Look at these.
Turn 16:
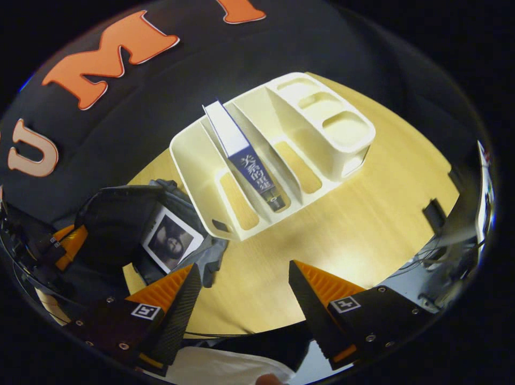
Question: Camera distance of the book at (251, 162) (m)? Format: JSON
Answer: {"answer_m": 0.196}

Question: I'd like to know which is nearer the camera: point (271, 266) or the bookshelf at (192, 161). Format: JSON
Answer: {"answer": "point (271, 266)"}

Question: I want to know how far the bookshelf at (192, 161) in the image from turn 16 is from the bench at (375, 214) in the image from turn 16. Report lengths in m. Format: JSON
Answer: {"answer_m": 0.435}

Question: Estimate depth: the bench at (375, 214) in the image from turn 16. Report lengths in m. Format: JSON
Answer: {"answer_m": 0.302}

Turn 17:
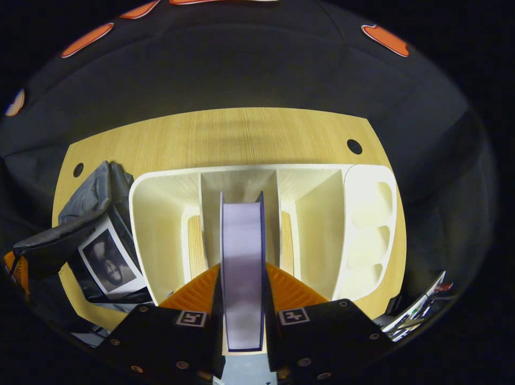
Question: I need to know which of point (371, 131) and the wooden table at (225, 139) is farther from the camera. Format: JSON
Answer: {"answer": "point (371, 131)"}

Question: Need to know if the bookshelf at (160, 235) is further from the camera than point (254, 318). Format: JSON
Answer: {"answer": true}

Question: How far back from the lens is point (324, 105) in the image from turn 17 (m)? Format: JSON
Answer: {"answer_m": 0.429}

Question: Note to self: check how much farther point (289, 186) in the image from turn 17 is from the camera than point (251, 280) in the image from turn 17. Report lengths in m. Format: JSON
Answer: {"answer_m": 0.147}

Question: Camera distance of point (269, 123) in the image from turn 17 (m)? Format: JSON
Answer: {"answer_m": 0.433}

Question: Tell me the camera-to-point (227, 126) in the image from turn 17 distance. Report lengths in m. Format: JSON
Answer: {"answer_m": 0.416}

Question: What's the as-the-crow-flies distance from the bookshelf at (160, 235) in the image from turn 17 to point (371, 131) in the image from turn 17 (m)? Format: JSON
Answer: {"answer_m": 0.698}

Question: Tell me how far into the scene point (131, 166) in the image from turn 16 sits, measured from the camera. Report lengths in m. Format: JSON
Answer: {"answer_m": 0.585}

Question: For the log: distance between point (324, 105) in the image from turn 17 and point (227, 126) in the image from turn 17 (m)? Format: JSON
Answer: {"answer_m": 0.304}

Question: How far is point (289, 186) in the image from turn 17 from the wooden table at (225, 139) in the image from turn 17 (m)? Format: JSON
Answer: {"answer_m": 0.241}

